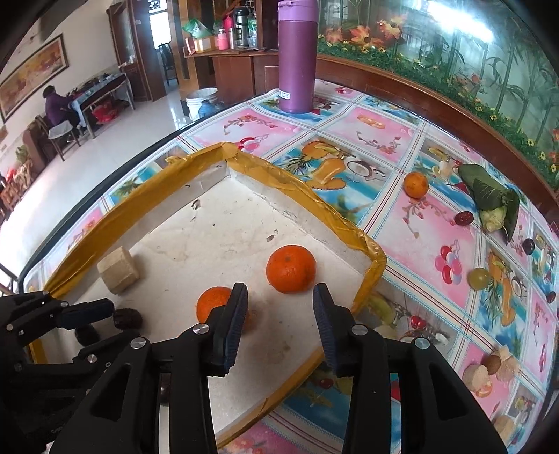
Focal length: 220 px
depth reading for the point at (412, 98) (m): 0.738
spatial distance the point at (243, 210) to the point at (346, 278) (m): 0.111
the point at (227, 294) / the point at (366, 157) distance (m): 0.241
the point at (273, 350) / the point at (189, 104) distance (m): 1.930
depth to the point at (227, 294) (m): 0.129
